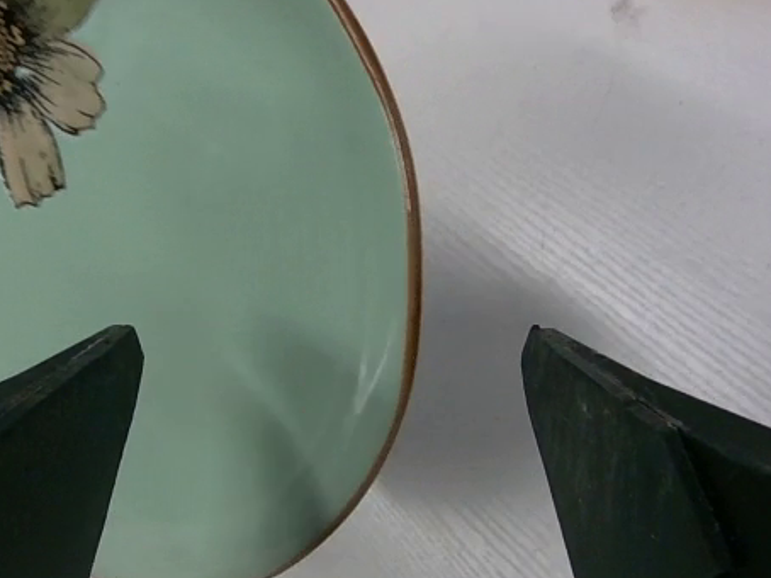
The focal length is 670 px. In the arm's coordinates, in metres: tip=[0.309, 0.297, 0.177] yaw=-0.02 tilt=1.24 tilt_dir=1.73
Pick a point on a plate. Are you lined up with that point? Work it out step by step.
Plate: at (163, 233)
Going straight down, the gripper lands at: (327, 340)
Gap right in the image ≈ -0.051 m
Gap up in the image ≈ 0.035 m
Image right, in the arm's axes = (cos(yaw), sin(yaw)) = (cos(-0.02), sin(-0.02)) = (1.000, -0.020)
Image up, in the arm's axes = (-sin(yaw), cos(yaw)) = (0.020, 1.000)
Move = gap right × image right + gap up × image up = -0.051 × (1.000, -0.020) + 0.035 × (0.020, 1.000) = (-0.050, 0.036) m
New position = tip + move = (0.309, 0.297) + (-0.050, 0.036) = (0.259, 0.333) m
Distance to move = √((-0.050)² + 0.036²) = 0.062 m
Lined up (within 0.02 m)? 0.062 ≥ 0.02, so no
